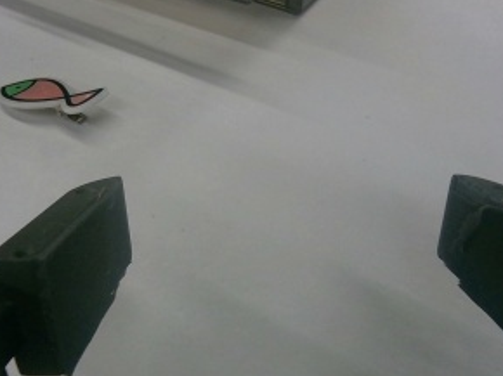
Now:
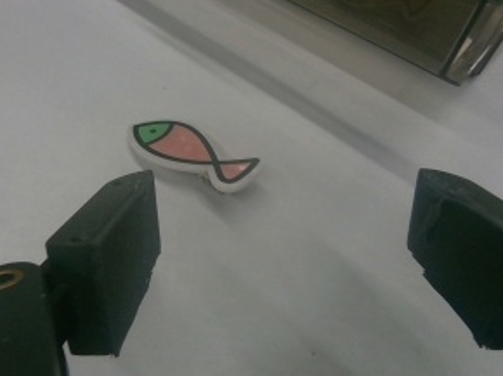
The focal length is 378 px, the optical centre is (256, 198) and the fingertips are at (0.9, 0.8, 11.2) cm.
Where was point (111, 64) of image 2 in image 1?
out of view
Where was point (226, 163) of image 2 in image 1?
[75, 96]
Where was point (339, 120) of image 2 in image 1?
[184, 60]
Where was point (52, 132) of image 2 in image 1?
out of view
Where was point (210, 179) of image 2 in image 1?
[61, 108]
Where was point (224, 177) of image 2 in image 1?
[72, 103]
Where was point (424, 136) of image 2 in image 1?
[257, 61]
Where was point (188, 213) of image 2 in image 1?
[49, 142]
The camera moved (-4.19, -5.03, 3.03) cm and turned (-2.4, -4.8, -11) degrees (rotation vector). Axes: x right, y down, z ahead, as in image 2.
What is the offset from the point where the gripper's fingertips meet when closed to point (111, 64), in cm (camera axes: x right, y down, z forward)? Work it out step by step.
In image 1: out of view, so can't triangulate
Depth by eye ≈ 17.0 cm
Right of the camera = (x - centre x) * depth / focal length = (111 - 256) * 17.0 / 378 = -6.5 cm
Down from the camera = (y - centre y) * depth / focal length = (64 - 198) * 17.0 / 378 = -6.0 cm
Offset = (right, down, depth) - fingertips = (-6.5, -6.0, 17.0) - (0.9, 0.8, 11.2) = (-7.4, -6.8, 5.8) cm
Between the fingers? no
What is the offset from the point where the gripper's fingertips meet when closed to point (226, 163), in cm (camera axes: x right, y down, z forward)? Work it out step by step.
In image 1: (75, 96)
Lens distortion: small
Without the rotation = (75, 96) rotated by (2.4, 4.8, 11) degrees = (134, 53)
Shift in y = 53 - 163 = -110 px
Pixels from centre = 53 - 198 = -145 px
Depth = (focal length * move down - pixels from centre * move ahead) / shift = (378 * (-5.03) - (-145) * 3.03) / (-110) = (-1901.34 - (-439.35)) / (-110) = -1461.99 / (-110) = 13.3 cm
Right of the camera = (x - centre x) * depth / focal length = (226 - 256) * 13.3 / 378 = -1.1 cm
Down from the camera = (y - centre y) * depth / focal length = (163 - 198) * 13.3 / 378 = -1.2 cm
Offset = (right, down, depth) - fingertips = (-1.1, -1.2, 13.3) - (0.9, 0.8, 11.2) = (-2.0, -2.0, 2.1) cm
Between the fingers? no
